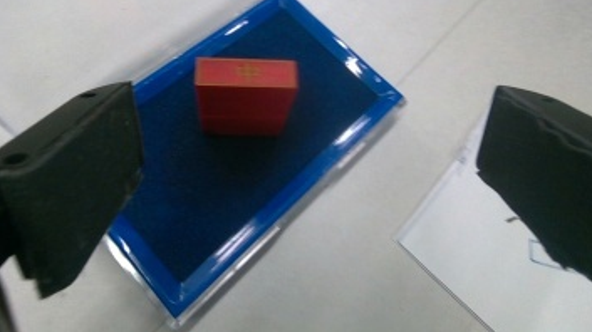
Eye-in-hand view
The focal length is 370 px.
Side to side, the width of the small red block is about 34 millimetres.
The open case lies at roughly 141 millimetres from the camera.
The z-distance from the camera to the small red block is 124 millimetres.
